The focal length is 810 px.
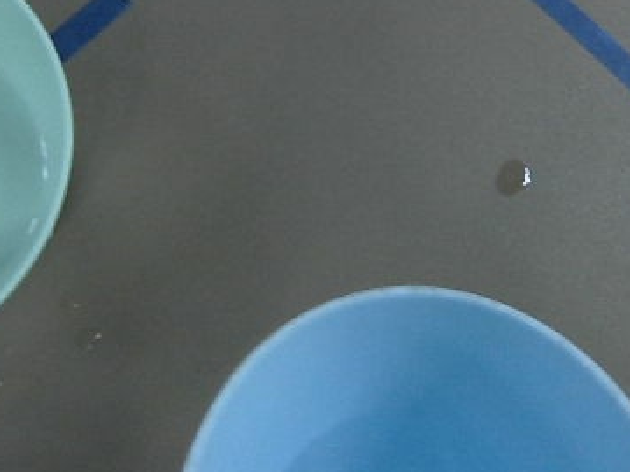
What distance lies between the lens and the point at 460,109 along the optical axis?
26.8 centimetres

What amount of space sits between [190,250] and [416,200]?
0.07 meters

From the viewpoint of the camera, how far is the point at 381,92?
0.27 meters

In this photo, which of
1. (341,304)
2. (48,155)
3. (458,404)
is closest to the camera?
(341,304)

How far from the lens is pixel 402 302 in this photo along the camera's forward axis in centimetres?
15.0

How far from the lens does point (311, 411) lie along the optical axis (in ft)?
0.55

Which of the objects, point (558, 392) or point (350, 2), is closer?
point (558, 392)

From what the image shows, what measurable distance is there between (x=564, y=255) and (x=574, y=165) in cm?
3.1

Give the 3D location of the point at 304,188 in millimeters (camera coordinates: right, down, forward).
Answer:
(-3, -15, 260)

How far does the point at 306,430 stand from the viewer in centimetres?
17.3

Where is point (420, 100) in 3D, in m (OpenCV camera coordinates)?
(0.035, -0.045, 0.267)

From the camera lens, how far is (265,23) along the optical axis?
0.26 metres

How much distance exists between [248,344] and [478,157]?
0.10m

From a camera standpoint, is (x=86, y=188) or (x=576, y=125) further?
(x=576, y=125)

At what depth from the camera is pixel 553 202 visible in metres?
0.27

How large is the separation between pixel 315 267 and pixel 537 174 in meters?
0.08

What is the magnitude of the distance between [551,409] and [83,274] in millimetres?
147

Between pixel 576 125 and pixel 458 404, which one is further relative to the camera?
pixel 576 125

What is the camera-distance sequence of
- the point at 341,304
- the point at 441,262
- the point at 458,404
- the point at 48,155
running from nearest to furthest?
the point at 341,304, the point at 458,404, the point at 48,155, the point at 441,262

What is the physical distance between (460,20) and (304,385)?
0.16 m

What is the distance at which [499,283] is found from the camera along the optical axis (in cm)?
26.5

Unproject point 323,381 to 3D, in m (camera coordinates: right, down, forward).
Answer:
(0.002, 0.029, 0.163)

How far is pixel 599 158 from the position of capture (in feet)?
0.89
